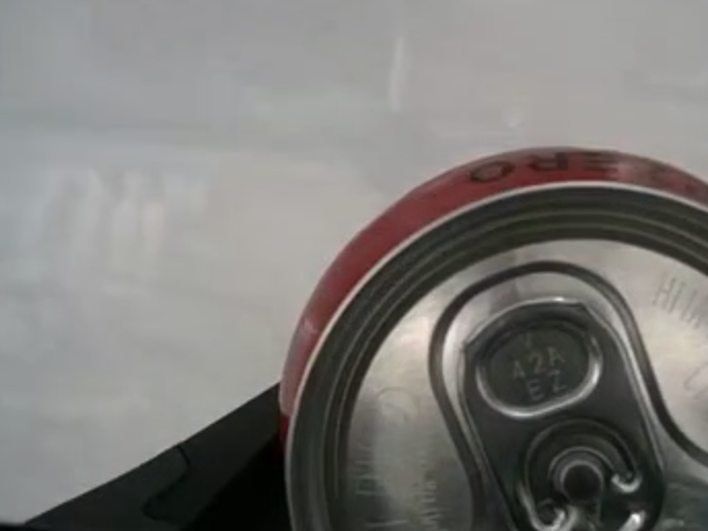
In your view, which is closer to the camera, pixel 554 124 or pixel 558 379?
pixel 558 379

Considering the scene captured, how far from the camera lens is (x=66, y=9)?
213 millimetres

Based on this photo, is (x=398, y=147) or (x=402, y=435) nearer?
(x=402, y=435)

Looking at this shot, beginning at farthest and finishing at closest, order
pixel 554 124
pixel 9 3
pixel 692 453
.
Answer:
pixel 9 3 > pixel 554 124 > pixel 692 453

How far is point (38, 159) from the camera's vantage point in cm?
21.2

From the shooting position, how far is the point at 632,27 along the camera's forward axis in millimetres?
190

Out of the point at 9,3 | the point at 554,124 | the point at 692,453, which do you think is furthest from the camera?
the point at 9,3

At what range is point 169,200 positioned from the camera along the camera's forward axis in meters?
0.206

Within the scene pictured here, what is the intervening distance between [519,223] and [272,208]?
13.7 centimetres

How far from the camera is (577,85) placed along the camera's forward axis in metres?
0.192

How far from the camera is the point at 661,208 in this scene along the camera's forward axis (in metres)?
0.068

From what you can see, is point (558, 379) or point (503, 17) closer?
point (558, 379)

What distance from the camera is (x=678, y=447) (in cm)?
6.7

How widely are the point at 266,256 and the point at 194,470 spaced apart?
0.132 m

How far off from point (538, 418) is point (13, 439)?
18.6cm

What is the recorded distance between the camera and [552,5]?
0.636 ft

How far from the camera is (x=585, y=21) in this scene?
7.57 inches

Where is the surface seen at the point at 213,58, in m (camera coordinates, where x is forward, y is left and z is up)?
(0.207, 0.041, 0.061)

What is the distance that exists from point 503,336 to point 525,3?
0.154m

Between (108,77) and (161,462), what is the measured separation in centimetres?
16.4

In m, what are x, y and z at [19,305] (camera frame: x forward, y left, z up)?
(0.211, 0.098, -0.012)

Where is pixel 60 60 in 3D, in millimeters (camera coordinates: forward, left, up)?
(213, 86, 61)

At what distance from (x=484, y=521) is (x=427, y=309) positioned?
24 mm
